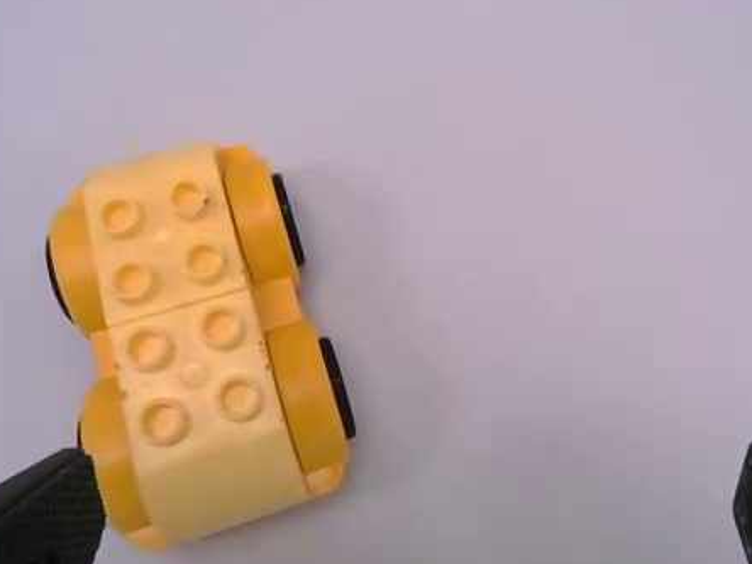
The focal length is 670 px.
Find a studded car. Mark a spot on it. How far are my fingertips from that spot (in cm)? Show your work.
Where the fingertips would meet: pixel (416, 483), depth ≈ 9.5 cm
Studded car: pixel (197, 332), depth ≈ 14.6 cm
Ahead = object depth - fingertip depth = 14.6 - 9.5 = 5.1 cm
Right of the fingertips ≈ -4.8 cm
Down from the fingertips ≈ -1.4 cm
Straight-line distance = sqrt(ahead^2 + right^2 + down^2) = sqrt(5.1^2 + (-4.8)^2 + (-1.4)^2) = 7.1 cm
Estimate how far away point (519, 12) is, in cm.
23.5
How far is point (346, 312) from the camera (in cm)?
19.1
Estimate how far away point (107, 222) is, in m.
0.15
